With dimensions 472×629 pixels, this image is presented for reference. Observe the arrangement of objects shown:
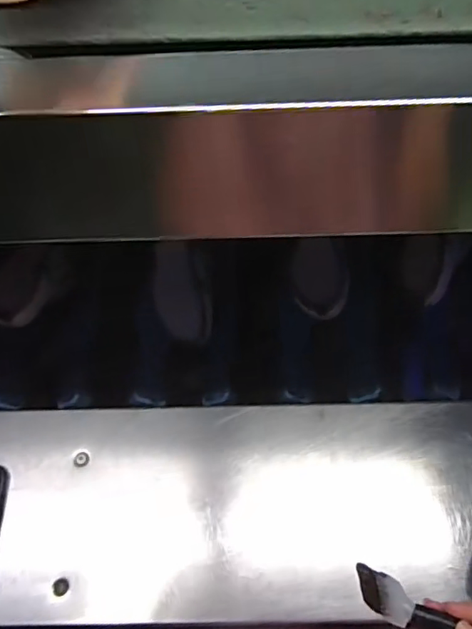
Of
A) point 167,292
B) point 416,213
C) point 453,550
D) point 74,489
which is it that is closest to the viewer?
point 453,550

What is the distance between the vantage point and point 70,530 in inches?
23.20

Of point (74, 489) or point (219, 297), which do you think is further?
point (219, 297)

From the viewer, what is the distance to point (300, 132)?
2.296 feet

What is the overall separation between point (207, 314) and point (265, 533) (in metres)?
0.31

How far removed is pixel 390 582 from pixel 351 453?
0.670ft

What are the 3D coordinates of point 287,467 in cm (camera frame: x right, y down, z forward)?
(5.9, 17.5, 59.8)

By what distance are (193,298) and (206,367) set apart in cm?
9.9

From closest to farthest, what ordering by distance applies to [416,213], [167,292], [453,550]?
[453,550]
[416,213]
[167,292]

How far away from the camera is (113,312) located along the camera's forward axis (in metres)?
0.79

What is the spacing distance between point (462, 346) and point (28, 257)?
1.854 feet

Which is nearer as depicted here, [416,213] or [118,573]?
[118,573]

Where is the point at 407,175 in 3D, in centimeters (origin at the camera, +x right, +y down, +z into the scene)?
(21.8, -17.3, 69.3)

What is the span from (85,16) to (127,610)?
1.713 feet

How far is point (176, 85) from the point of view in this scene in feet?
2.18

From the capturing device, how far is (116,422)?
65.0cm

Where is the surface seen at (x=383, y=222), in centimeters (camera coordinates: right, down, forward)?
(18.9, -11.6, 69.7)

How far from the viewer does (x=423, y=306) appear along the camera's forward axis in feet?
2.30

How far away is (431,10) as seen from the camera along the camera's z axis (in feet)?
1.01

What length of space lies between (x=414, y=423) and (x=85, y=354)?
45.0 cm

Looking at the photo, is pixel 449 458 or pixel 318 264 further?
pixel 318 264

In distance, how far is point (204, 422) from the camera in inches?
25.01

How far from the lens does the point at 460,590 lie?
513mm
